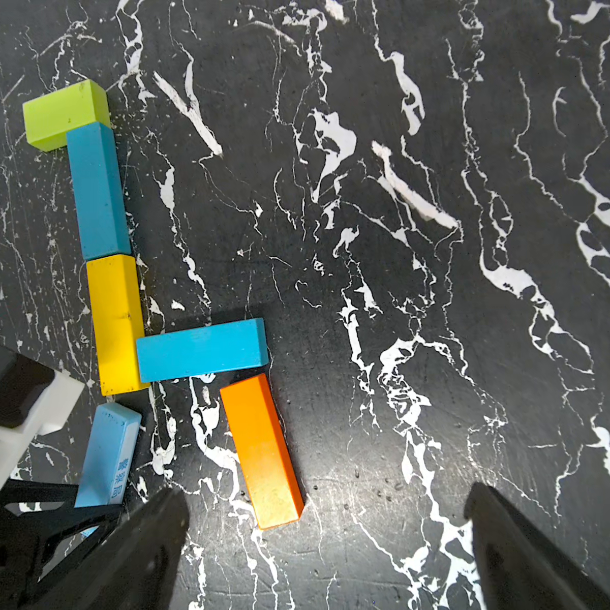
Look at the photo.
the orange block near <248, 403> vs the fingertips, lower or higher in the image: higher
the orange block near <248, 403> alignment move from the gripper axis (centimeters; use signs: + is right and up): [-5.3, -6.3]
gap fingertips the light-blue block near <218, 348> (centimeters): 15.3
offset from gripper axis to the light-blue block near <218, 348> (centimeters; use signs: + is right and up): [-7.4, -3.5]
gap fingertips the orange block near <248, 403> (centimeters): 13.8
